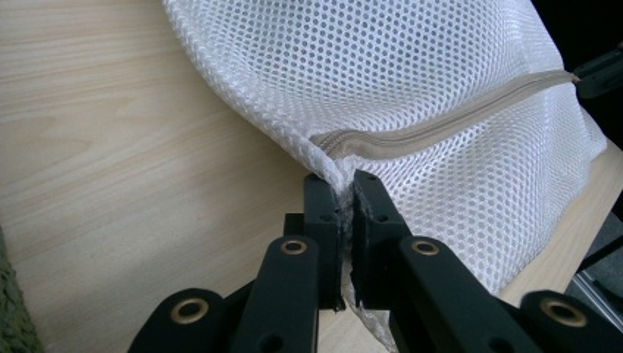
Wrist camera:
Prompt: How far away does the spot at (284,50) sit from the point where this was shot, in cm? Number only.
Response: 17.8

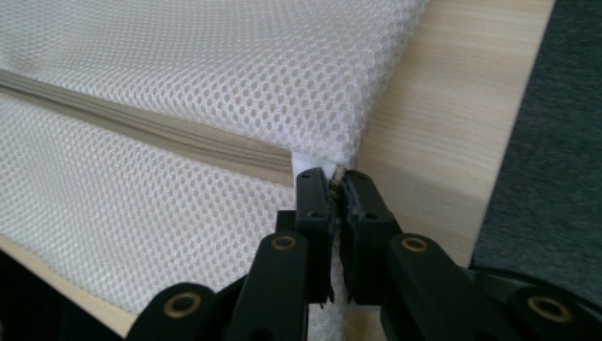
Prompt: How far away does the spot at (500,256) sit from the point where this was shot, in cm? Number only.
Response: 70.7

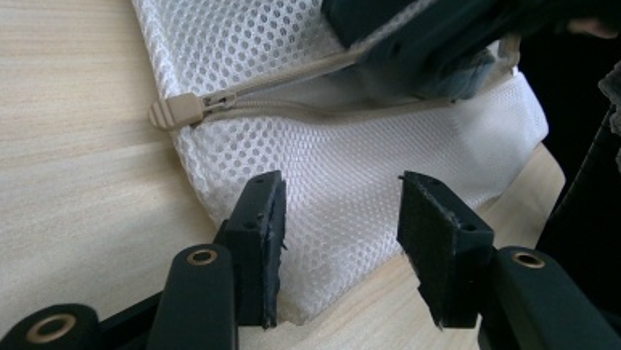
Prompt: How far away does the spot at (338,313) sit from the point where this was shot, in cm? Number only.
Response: 13.1

